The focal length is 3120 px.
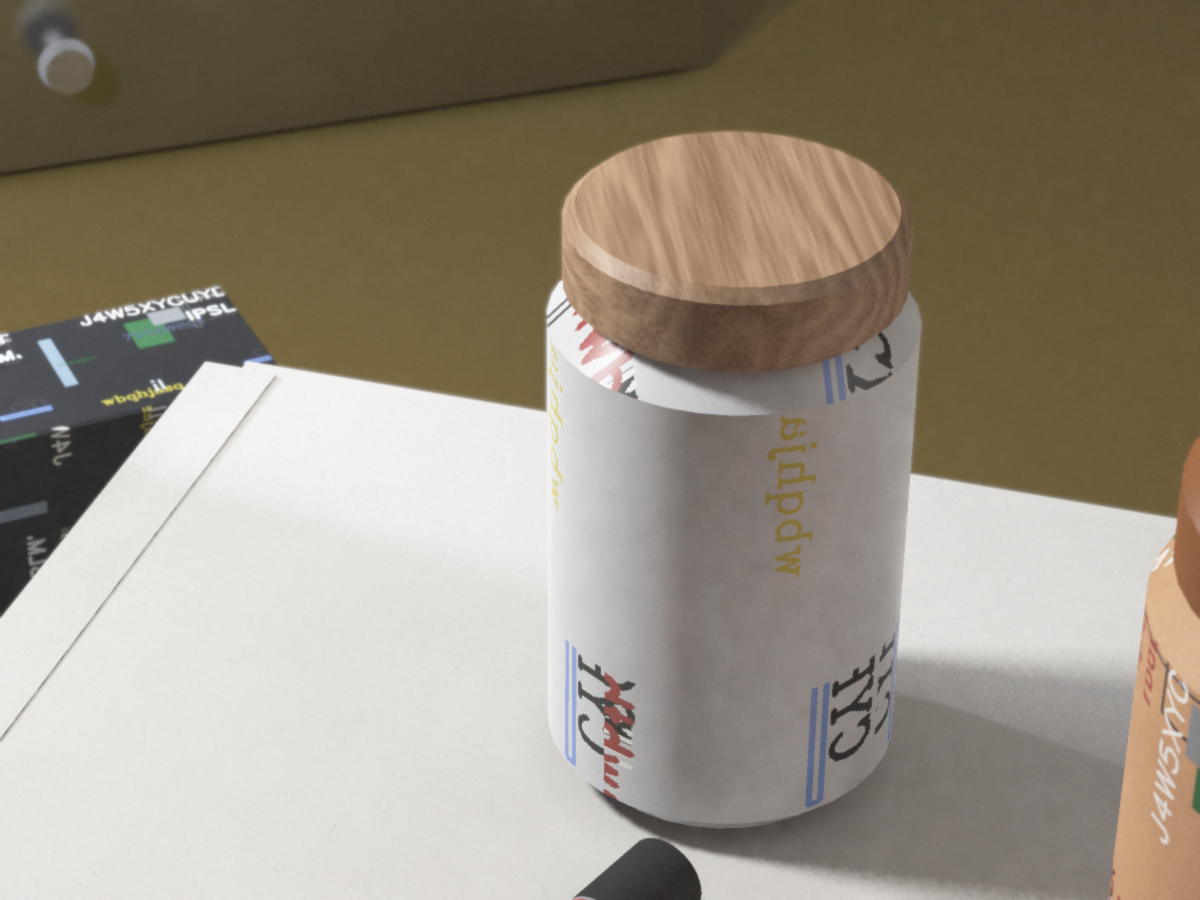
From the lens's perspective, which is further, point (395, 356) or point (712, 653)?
point (395, 356)

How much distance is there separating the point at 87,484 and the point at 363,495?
299 mm

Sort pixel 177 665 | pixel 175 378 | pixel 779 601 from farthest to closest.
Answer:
pixel 175 378
pixel 177 665
pixel 779 601

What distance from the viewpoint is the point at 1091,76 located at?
170.8cm

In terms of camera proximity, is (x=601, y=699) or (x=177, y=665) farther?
(x=177, y=665)

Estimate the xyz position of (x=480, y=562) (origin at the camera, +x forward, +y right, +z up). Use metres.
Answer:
(0.593, -0.023, -0.021)

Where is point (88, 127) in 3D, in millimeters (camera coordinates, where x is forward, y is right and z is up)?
(1594, -261, 165)

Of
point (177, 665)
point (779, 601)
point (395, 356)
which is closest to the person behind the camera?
point (779, 601)

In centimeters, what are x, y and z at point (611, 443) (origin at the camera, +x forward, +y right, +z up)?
(48.7, 0.2, 0.1)

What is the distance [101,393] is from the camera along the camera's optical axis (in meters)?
0.90

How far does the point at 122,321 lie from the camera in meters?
0.93

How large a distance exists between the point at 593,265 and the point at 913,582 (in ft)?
0.45

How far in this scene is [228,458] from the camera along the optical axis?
623 mm

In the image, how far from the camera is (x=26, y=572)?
900 millimetres

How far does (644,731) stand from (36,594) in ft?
0.44

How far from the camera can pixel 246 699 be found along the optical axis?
55.7cm

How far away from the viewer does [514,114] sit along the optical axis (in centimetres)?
166.5

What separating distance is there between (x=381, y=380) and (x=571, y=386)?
3.121ft

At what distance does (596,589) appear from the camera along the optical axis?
1.657 ft

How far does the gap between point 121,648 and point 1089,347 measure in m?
0.95

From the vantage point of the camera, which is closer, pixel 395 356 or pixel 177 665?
pixel 177 665

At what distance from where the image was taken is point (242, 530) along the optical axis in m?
0.60

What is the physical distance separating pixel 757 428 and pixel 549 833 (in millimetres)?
90
